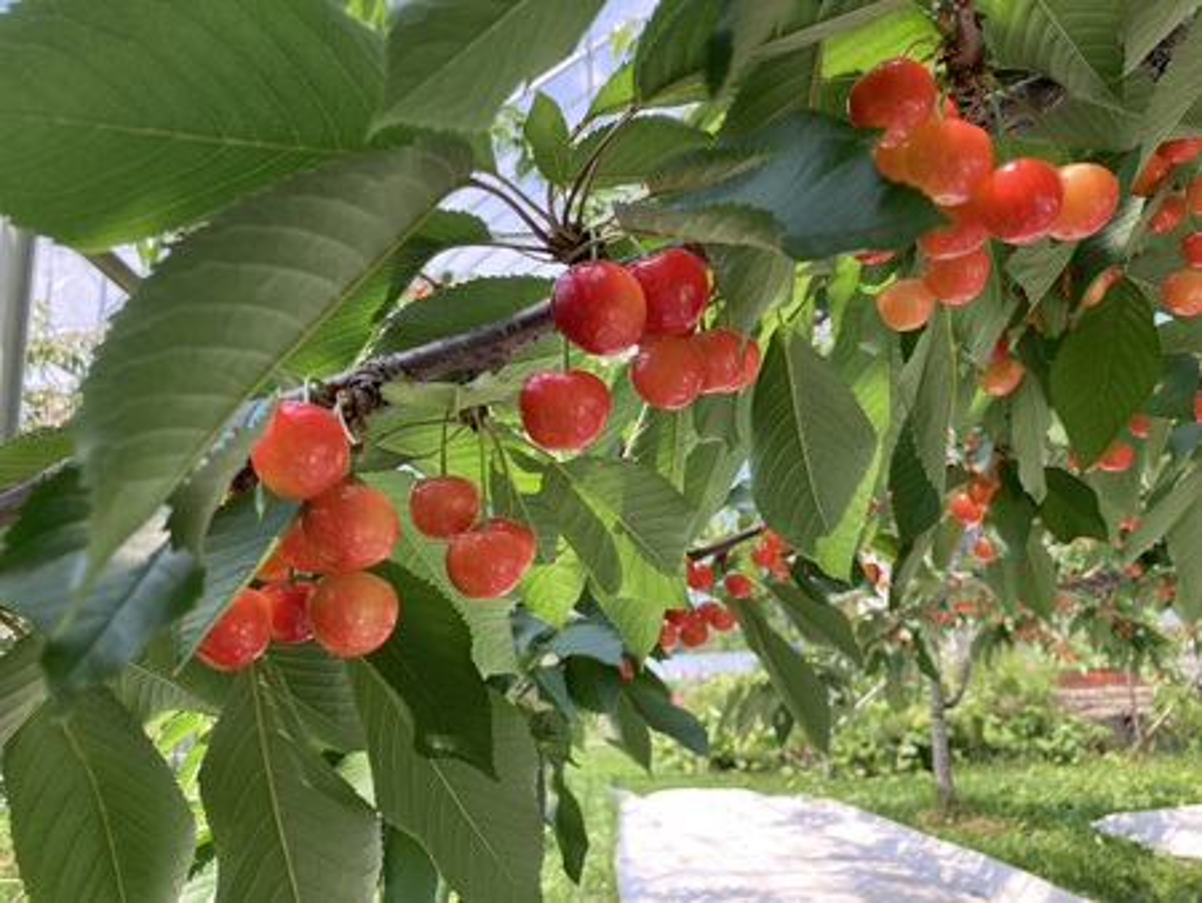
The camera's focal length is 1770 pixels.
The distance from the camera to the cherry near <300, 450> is 42.9 centimetres.
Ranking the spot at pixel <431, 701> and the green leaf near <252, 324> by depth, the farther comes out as the spot at pixel <431, 701>.
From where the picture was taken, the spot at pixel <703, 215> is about 38.8 centimetres away.
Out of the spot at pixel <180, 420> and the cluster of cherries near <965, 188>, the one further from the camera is the cluster of cherries near <965, 188>.
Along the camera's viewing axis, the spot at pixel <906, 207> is 36.0 centimetres out.
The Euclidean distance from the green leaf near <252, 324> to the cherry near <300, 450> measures 8.6 centimetres.
